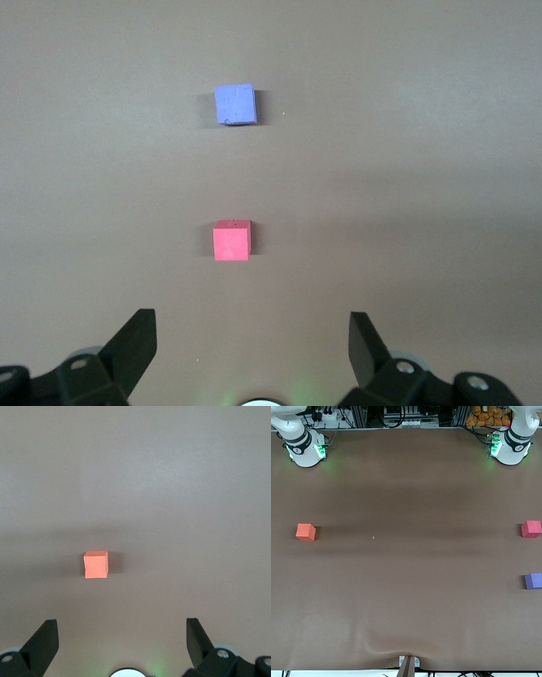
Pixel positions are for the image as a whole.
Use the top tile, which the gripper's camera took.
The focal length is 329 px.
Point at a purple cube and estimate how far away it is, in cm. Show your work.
Location: (234, 104)
Edge pixels: (215, 106), (256, 103)
Size in the image = √((256 - 215)² + (106 - 103)²) = 41 px
Actual size ≈ 6.6 cm
Depth = focal length · actual size / size in the image = 329 · 6.6 / 41 = 53.0 cm
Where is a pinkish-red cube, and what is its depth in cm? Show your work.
Location: (231, 240)
Edge pixels: (214, 240), (251, 240)
Size in the image = 251 - 214 = 37 px
Actual size ≈ 6.5 cm
Depth = focal length · actual size / size in the image = 329 · 6.5 / 37 = 57.8 cm
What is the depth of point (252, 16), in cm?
55.7
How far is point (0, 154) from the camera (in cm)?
60.7
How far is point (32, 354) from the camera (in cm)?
68.7
